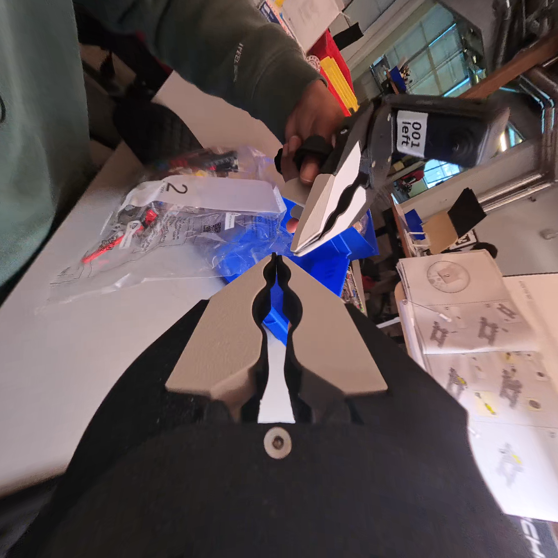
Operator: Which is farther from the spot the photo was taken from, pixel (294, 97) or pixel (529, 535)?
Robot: pixel (529, 535)
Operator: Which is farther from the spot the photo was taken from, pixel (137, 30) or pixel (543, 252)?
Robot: pixel (543, 252)
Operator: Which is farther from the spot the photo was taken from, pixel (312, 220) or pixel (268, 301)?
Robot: pixel (312, 220)
